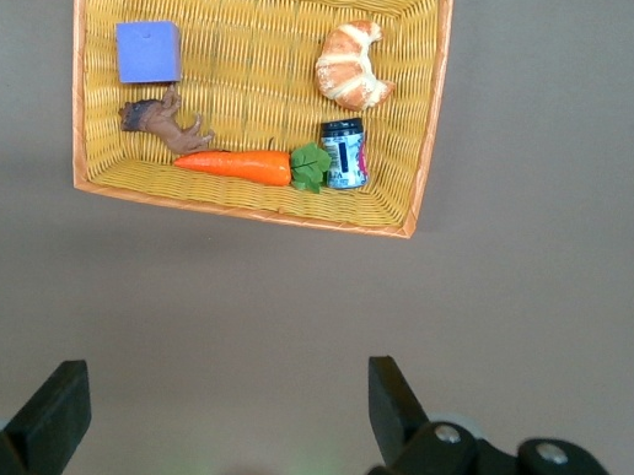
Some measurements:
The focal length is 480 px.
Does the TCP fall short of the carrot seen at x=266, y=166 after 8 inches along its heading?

Yep

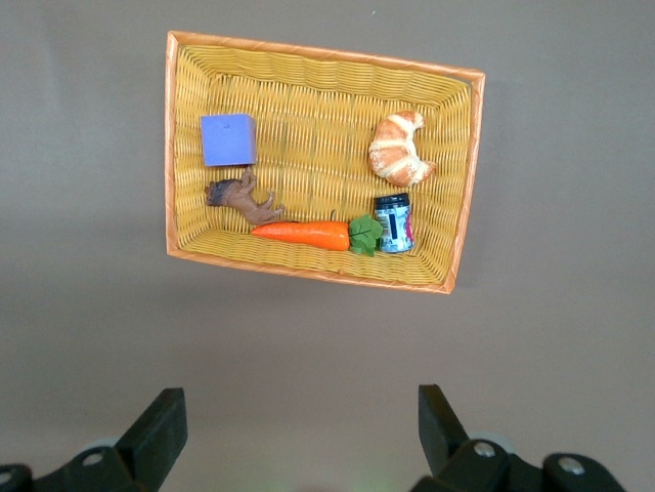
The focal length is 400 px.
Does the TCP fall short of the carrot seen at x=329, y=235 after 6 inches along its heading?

Yep

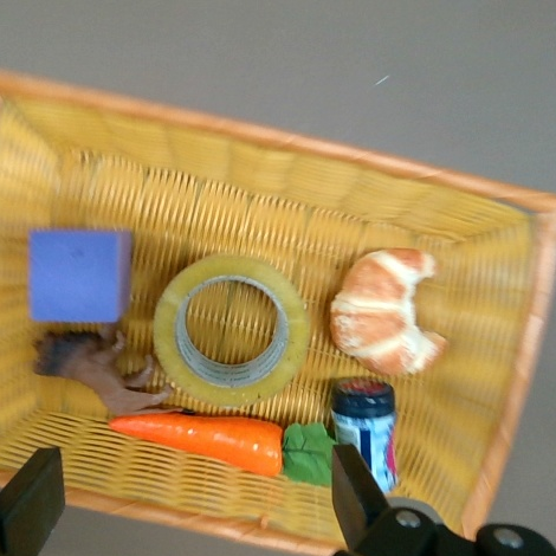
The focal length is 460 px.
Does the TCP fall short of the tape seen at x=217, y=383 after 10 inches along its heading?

Nope

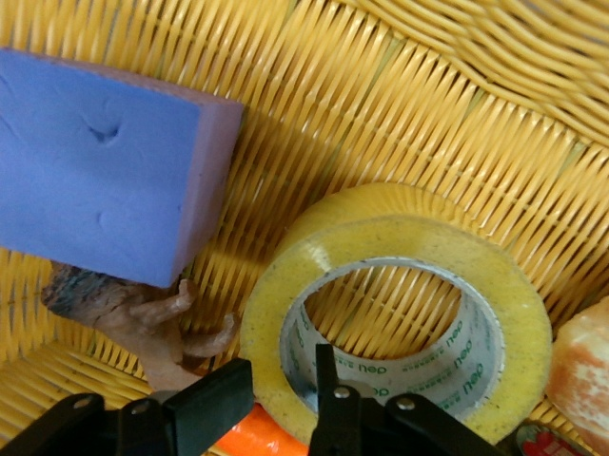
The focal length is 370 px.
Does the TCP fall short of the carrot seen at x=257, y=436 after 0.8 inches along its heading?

Nope

